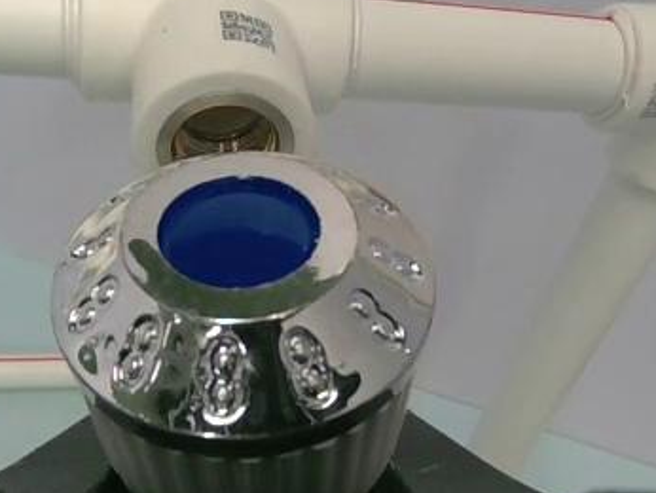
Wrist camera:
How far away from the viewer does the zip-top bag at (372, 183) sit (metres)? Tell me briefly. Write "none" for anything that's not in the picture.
none
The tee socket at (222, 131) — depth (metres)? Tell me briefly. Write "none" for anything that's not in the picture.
0.150 metres or so.
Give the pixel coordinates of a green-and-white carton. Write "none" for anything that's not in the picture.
none
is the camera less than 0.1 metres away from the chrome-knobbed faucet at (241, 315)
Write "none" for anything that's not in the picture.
yes
